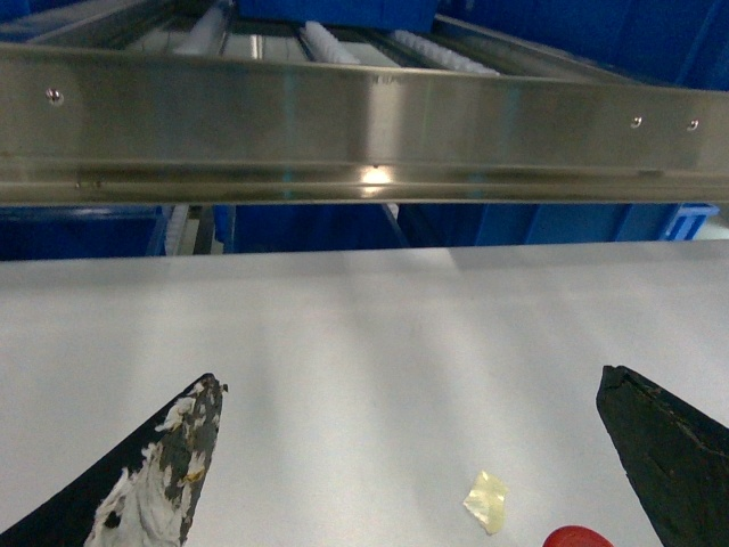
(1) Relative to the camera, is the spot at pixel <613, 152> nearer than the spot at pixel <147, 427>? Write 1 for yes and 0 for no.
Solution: 0
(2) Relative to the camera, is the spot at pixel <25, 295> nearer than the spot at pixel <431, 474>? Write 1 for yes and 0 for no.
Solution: 0
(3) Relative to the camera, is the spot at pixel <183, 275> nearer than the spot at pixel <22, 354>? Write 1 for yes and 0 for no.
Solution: 0
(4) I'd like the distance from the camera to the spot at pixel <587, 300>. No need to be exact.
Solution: Looks like 437 mm.
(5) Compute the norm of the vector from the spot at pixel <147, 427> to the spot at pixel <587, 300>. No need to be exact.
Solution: The distance is about 431 mm.
